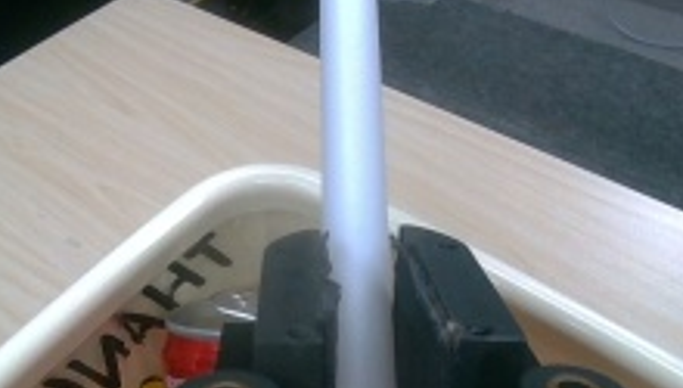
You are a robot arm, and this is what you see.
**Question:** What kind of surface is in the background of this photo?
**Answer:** It is a light tabletop with a wood-grain look.

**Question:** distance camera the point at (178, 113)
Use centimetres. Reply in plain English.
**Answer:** Looks like 43.0 cm.

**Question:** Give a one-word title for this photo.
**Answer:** Gripping

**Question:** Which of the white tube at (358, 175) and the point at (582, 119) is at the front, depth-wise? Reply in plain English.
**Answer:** The white tube at (358, 175) is closest.

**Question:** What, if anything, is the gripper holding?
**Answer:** The gripper is holding a smooth white tube or rod between its black jaws.

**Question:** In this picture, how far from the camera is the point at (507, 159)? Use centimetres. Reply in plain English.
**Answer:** The point at (507, 159) sits about 39.1 cm away.

